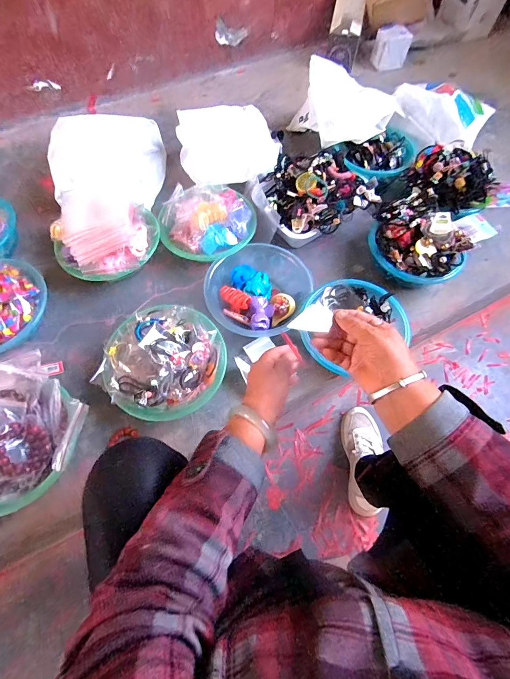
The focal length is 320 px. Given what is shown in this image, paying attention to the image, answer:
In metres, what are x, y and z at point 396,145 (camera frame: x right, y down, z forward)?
(0.408, -0.560, 0.909)

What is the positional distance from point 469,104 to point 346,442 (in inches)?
41.11

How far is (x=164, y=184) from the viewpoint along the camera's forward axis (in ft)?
3.010

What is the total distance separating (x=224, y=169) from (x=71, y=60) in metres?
0.622

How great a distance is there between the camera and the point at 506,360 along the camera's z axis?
920 mm

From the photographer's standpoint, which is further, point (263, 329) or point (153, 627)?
point (263, 329)

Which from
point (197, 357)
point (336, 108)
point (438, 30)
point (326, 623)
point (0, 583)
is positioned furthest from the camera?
point (438, 30)

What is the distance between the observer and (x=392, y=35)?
1.154m

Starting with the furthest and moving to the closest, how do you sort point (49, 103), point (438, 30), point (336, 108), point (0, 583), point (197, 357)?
point (438, 30) → point (49, 103) → point (336, 108) → point (0, 583) → point (197, 357)

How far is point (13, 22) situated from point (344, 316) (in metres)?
1.232

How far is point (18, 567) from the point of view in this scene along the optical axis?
73.8 centimetres

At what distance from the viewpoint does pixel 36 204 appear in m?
0.921

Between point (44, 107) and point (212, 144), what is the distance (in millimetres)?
628

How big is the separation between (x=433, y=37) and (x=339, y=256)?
1407mm

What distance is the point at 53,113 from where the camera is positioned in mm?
1067

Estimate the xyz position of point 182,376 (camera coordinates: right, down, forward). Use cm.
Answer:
(-13.8, 7.0, 60.5)

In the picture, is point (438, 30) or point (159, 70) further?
point (438, 30)

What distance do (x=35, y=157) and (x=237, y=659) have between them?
1.280 metres

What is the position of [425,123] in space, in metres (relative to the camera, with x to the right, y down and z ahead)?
(0.501, -0.633, 0.925)

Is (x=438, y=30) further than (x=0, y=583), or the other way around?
(x=438, y=30)

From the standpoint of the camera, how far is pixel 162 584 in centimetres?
27.3

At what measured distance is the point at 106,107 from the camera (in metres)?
1.130

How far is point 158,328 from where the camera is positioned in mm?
611
